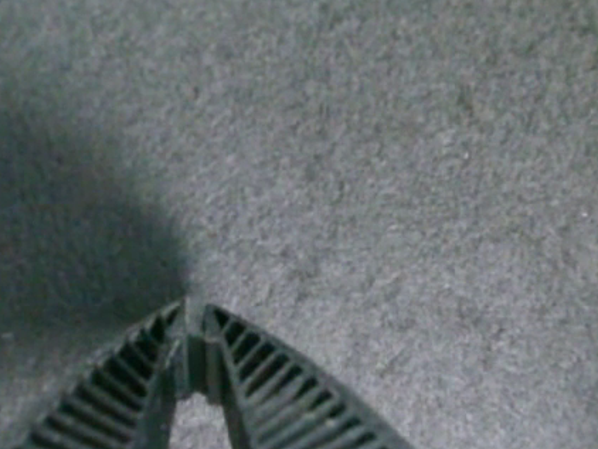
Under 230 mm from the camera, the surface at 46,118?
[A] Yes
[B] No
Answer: [A]
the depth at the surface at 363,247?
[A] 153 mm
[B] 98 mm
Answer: [A]
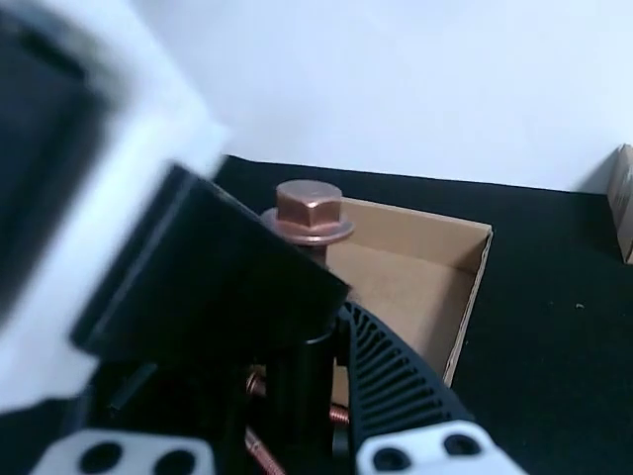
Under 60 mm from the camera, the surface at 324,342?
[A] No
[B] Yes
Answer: [A]
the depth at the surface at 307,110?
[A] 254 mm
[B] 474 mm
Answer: [B]
